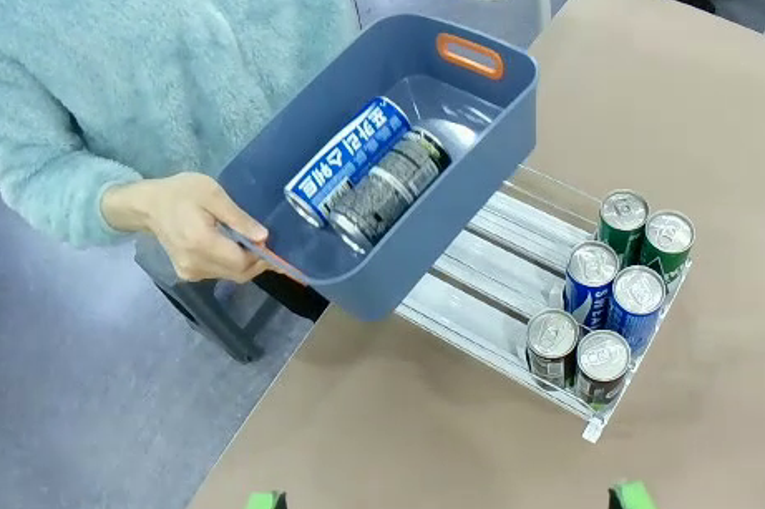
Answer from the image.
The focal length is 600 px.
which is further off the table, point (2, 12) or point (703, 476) point (2, 12)
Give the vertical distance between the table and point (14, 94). 0.399 m
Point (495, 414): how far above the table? 0.000 m
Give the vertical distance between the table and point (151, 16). 0.376 m
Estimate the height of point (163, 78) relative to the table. 0.309 m
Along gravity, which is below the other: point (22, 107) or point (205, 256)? point (205, 256)
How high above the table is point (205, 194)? 0.288 m
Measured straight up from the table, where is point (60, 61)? 0.397 m
